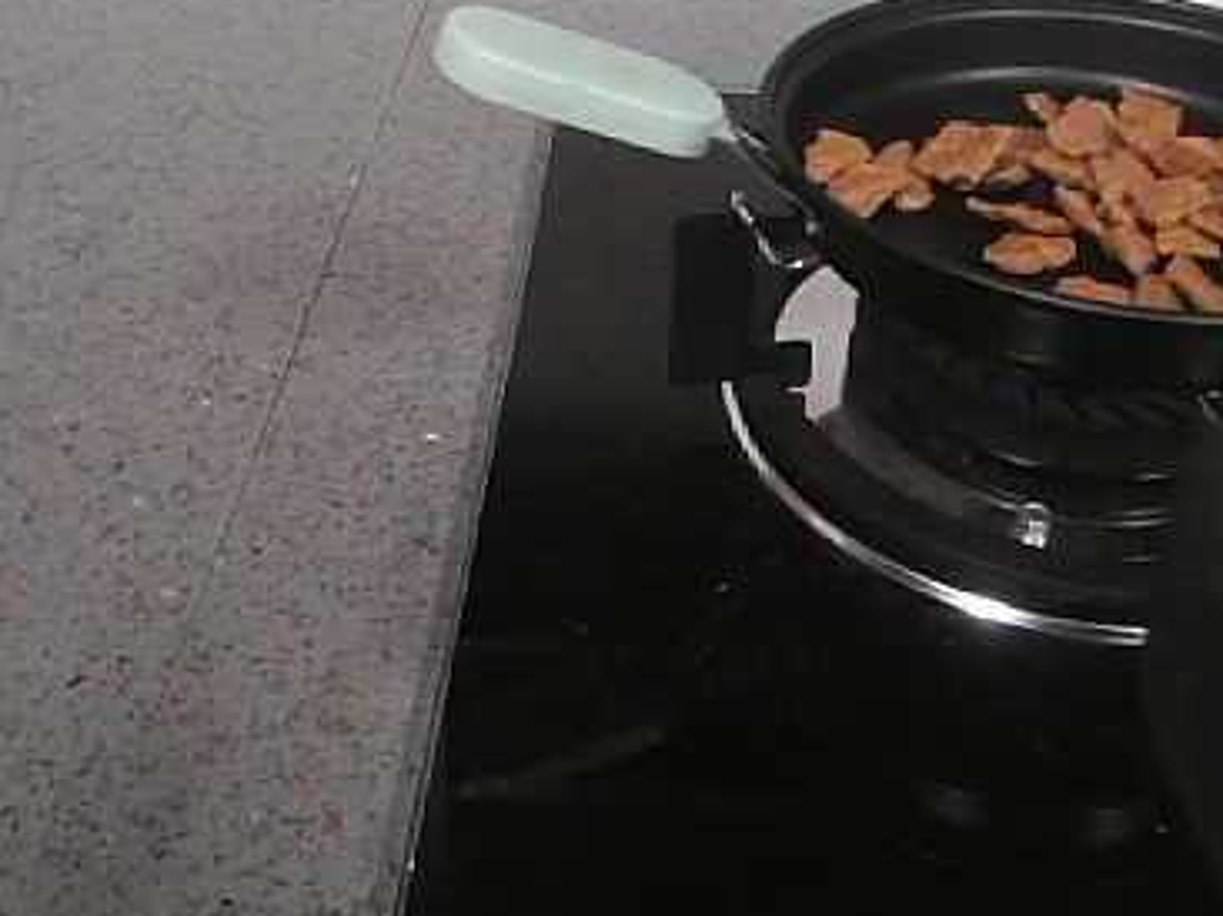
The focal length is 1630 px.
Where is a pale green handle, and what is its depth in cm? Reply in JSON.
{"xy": [603, 88], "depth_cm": 34.8}
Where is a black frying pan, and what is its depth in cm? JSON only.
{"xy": [900, 65], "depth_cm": 45.0}
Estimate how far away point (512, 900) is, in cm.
31.0
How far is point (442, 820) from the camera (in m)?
0.33
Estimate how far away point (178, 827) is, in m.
0.33
